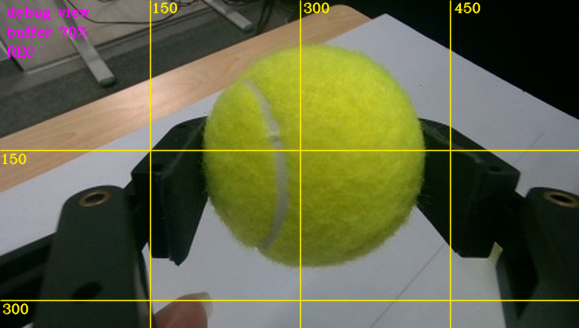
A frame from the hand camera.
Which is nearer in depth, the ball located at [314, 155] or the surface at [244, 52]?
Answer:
ball located at [314, 155]
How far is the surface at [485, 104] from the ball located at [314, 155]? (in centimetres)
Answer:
43.2
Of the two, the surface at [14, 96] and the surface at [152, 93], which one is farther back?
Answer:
surface at [14, 96]
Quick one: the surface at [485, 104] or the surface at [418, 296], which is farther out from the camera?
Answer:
surface at [485, 104]
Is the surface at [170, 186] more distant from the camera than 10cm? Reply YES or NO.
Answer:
NO
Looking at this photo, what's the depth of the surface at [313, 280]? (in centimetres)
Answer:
24.7
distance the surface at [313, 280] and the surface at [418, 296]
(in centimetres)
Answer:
8.9
